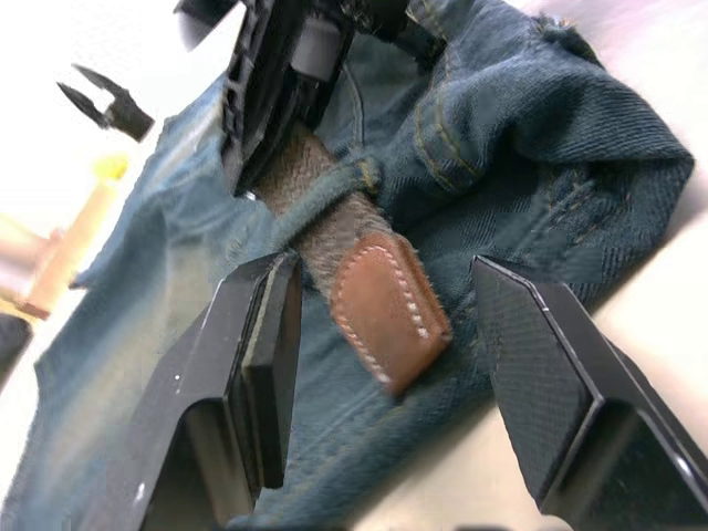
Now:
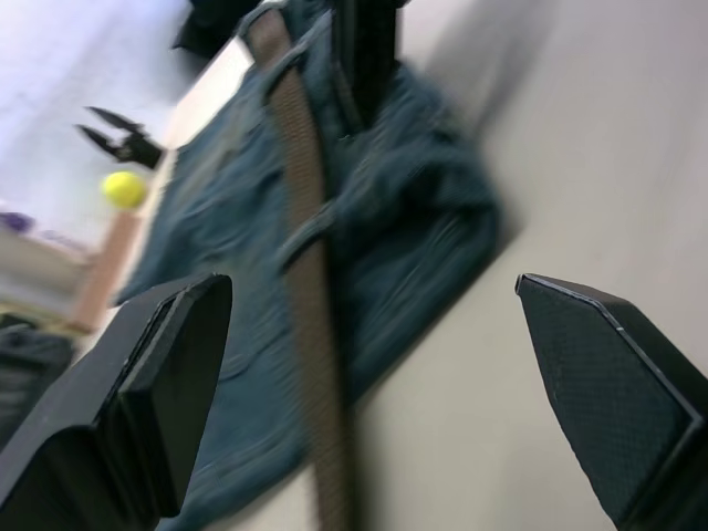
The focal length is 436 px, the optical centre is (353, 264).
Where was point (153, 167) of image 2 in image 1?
[138, 138]
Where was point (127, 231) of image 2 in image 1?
[99, 205]
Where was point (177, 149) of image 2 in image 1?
[164, 120]
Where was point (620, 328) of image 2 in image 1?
on the gripper
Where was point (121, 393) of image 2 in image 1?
on the gripper
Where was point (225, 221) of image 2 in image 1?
[205, 199]
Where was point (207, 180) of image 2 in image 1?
[191, 152]
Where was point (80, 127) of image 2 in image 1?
[59, 87]
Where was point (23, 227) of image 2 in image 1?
out of view
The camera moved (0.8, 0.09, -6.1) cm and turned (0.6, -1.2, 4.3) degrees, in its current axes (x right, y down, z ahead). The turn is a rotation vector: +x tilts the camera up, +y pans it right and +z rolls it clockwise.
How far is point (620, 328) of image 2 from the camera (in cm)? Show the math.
Match in image 1: it moves with the camera, so can't triangulate
Estimated depth ≈ 6.7 cm
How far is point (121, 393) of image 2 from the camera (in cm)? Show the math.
Match in image 1: it moves with the camera, so can't triangulate
Estimated depth ≈ 5.7 cm
